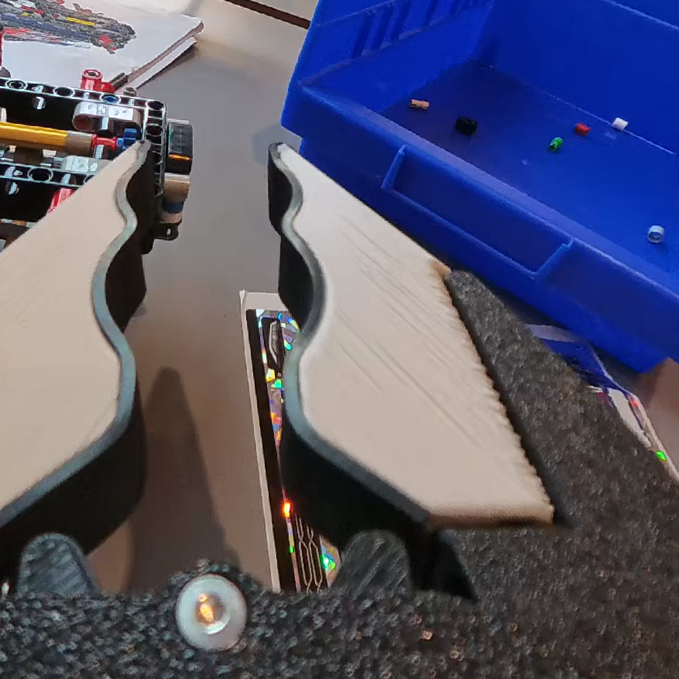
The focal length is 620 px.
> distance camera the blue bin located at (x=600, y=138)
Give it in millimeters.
~468mm
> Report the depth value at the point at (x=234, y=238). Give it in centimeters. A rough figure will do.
~27cm
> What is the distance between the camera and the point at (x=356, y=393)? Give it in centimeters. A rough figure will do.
~8cm
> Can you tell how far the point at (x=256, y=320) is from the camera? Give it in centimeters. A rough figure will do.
~25cm
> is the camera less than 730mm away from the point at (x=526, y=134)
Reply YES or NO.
YES
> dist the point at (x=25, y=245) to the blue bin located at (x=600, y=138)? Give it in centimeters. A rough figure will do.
~46cm
